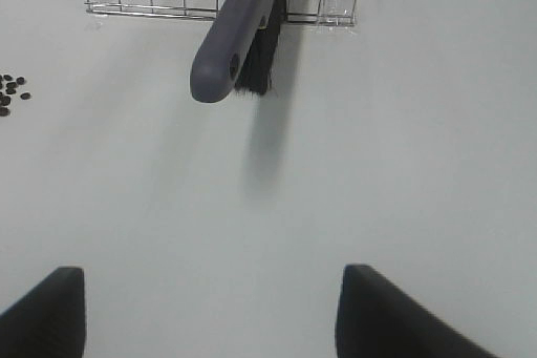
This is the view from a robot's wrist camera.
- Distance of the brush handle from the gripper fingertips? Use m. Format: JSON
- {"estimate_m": 0.282}
